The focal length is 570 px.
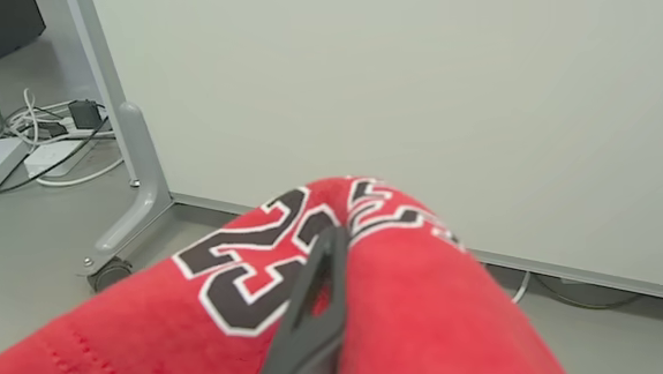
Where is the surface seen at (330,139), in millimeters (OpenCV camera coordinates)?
(-1, -65, 772)

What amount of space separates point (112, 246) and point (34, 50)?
4.542 feet

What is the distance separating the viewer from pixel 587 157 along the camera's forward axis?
2.057ft

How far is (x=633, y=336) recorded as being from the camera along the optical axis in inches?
28.20

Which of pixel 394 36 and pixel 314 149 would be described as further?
pixel 314 149

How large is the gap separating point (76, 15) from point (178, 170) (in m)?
0.270

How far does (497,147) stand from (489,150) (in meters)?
0.012

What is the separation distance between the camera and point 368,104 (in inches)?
28.11

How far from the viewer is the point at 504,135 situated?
0.657m

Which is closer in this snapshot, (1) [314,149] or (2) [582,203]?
(2) [582,203]

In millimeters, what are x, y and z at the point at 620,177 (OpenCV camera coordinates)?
(330, -12, 624)

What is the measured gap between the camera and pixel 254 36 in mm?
731

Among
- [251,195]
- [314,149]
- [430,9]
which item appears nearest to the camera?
[430,9]

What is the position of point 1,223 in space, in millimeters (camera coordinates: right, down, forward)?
(-634, 71, 1105)

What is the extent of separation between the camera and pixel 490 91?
2.085ft

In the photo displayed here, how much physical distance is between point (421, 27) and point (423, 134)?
0.135 m

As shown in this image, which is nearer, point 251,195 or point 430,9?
point 430,9

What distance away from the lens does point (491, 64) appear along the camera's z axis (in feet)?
2.023

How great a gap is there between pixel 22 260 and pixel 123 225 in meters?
0.234

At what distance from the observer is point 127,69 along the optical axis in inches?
34.01

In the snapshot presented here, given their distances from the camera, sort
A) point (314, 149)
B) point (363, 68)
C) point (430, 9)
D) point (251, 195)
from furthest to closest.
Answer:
point (251, 195) → point (314, 149) → point (363, 68) → point (430, 9)

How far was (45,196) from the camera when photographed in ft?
3.832

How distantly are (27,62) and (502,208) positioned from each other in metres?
1.723
